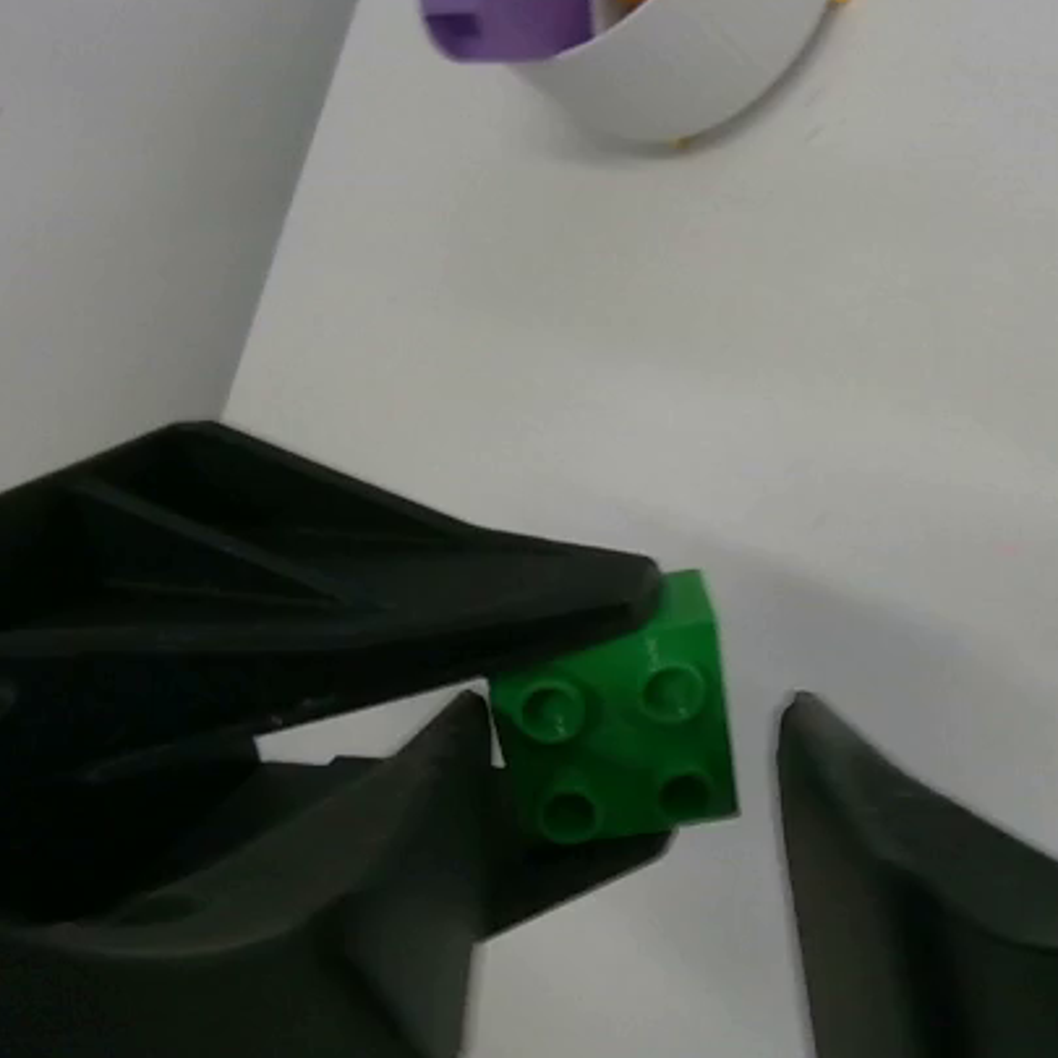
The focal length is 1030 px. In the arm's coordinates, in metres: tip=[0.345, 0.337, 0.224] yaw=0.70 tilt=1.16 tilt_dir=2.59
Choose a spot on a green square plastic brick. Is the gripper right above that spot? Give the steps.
Green square plastic brick: at (612, 730)
Going straight down, the gripper lands at: (636, 714)
Offset right in the picture: about 0.002 m
Offset up in the picture: about -0.003 m
Picture right, in the arm's axes = (cos(yaw), sin(yaw)) = (cos(0.70), sin(0.70)) = (0.765, 0.644)
Picture up, in the arm's axes = (-sin(yaw), cos(yaw)) = (-0.644, 0.765)
Move = offset right * picture right + offset up * picture up = 0.002 * (0.765, 0.644) + (-0.003) * (-0.644, 0.765) = (0.003, -0.001) m
Target = tip + move = (0.345, 0.337) + (0.003, -0.001) = (0.348, 0.336) m
Distance to move = sqrt(0.003^2 + (-0.001)^2) = 0.003 m
Lined up (within 0.02 m)? 0.003 < 0.02, so yes
